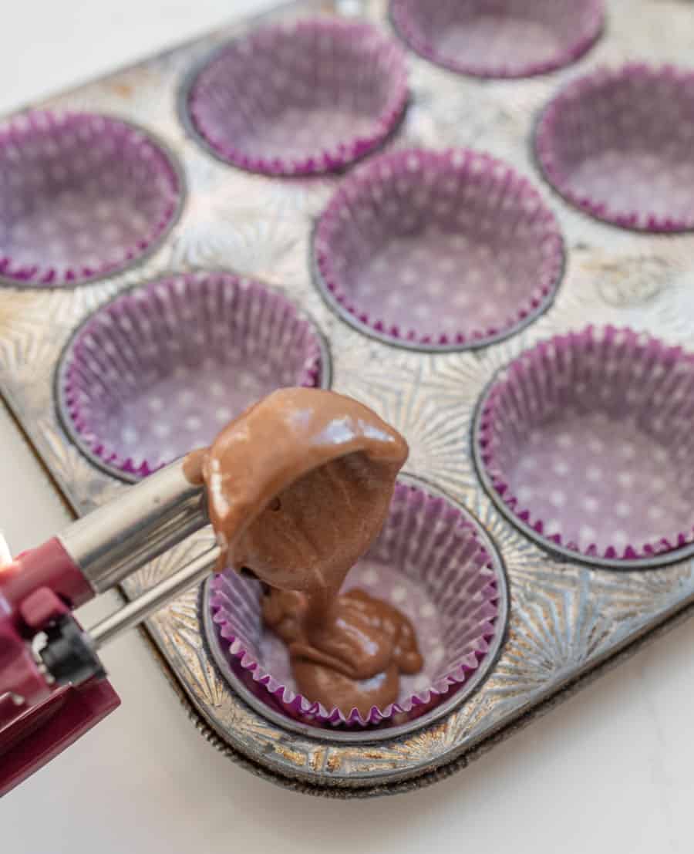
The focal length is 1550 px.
| the polka dot cupcake liner at (402, 577) real width | 66 millimetres |
